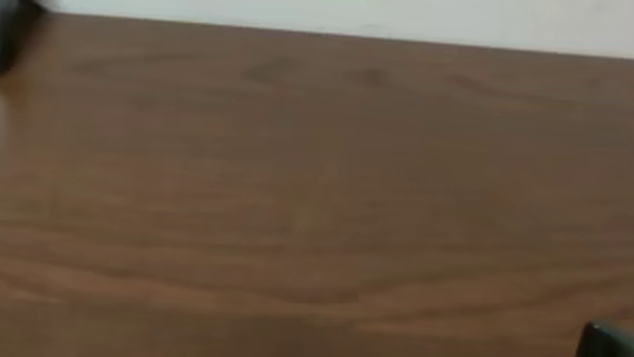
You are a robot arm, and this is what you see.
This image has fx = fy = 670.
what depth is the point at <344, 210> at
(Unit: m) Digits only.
0.398
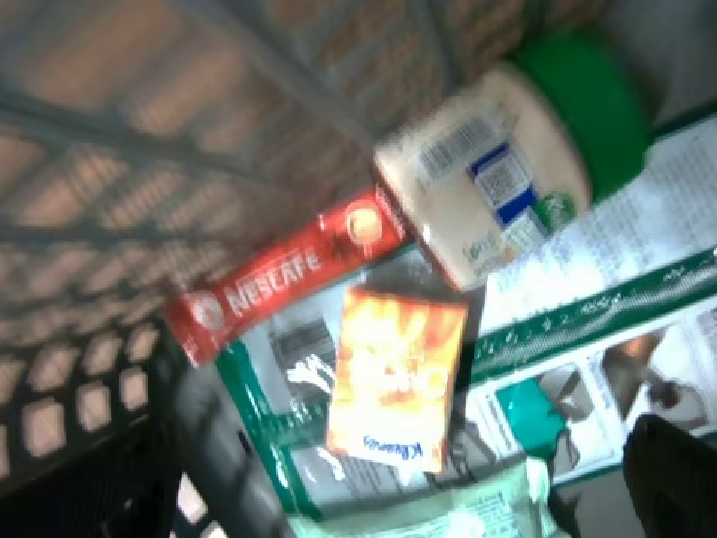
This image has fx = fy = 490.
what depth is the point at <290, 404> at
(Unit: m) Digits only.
0.248
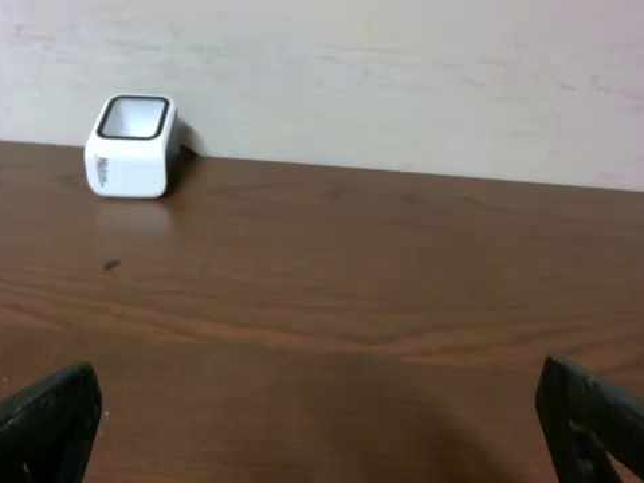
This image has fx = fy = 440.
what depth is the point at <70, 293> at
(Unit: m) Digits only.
0.349
